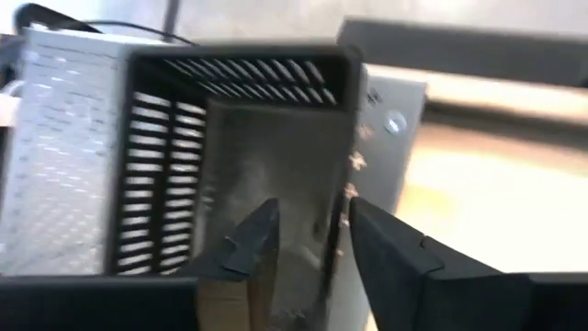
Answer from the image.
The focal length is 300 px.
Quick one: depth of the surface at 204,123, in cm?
About 19.5 cm.
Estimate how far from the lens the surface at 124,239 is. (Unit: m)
About 0.161 m.
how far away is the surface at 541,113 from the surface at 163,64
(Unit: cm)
About 28.3 cm.
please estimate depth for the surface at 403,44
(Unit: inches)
About 11.7 in.
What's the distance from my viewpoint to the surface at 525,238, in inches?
About 9.5 in.
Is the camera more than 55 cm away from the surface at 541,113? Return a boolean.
False
